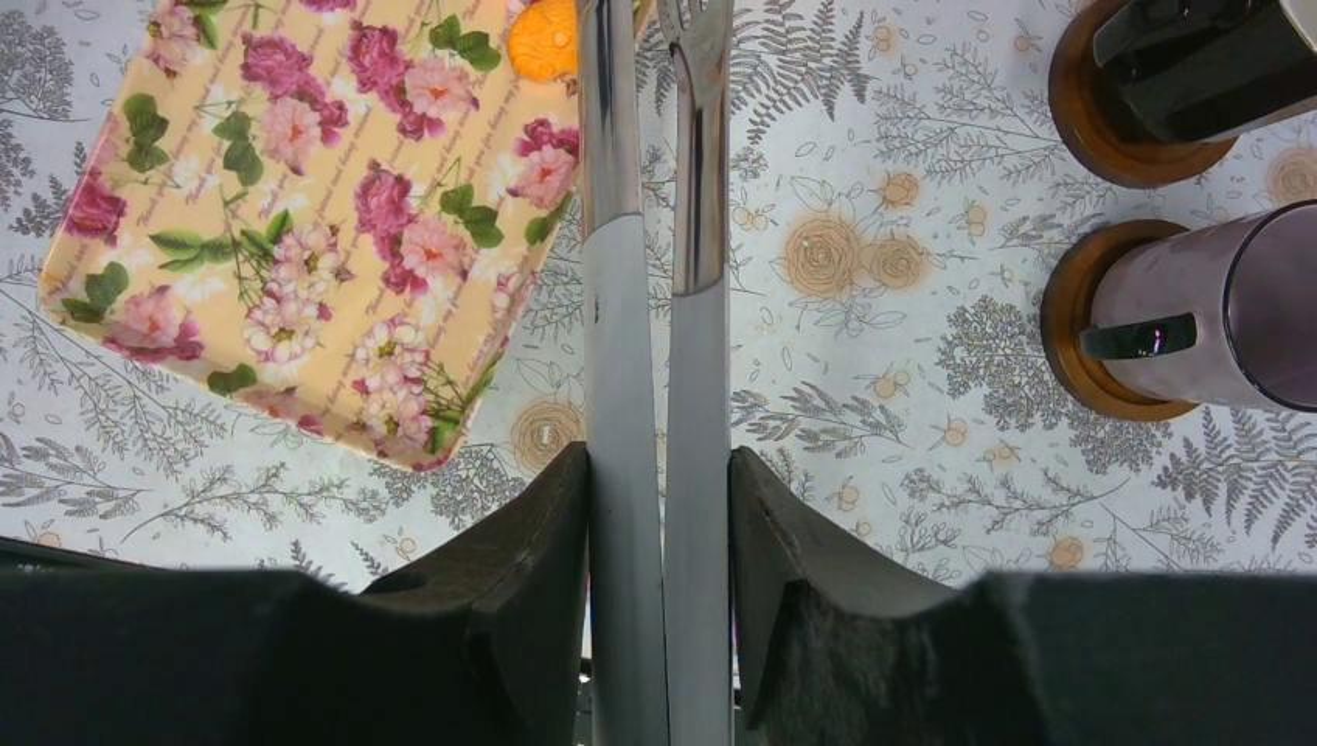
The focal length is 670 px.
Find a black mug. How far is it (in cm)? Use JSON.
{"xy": [1196, 62], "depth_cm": 28.7}
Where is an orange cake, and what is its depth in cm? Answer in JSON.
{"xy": [547, 36], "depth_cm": 32.3}
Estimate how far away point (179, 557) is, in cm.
33.5
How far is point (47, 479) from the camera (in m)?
0.330
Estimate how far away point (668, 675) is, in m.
0.123
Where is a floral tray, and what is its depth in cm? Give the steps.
Location: (295, 202)
Endpoints: (121, 85), (538, 271)
Apparent size = √((538 − 121)² + (271 − 85)²) = 457 px
Physical size ≈ 21.3 cm
Distance = focal length × physical size / apparent size = 670 × 21.3 / 457 = 31.2 cm
